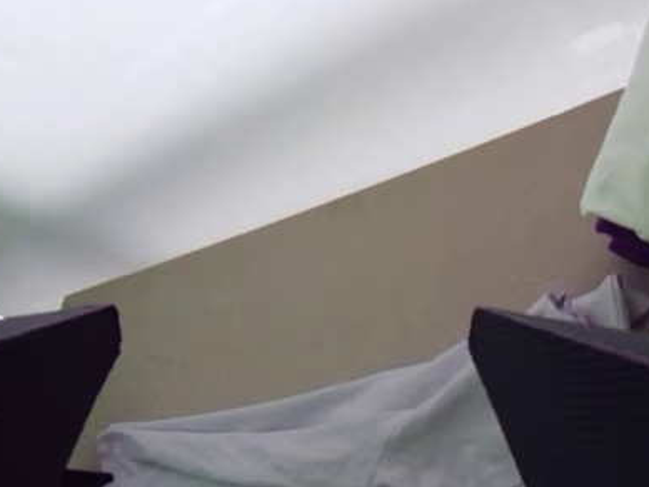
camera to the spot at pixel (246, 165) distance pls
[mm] Looks like 659 mm.
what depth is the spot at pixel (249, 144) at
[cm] Maybe 62.1 cm.
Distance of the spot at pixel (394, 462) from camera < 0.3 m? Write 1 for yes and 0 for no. 0
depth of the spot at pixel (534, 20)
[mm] Approximately 461 mm.
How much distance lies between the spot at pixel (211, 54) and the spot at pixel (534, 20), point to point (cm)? I'd say 29.8 cm.
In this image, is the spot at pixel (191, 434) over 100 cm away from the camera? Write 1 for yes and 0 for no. 0
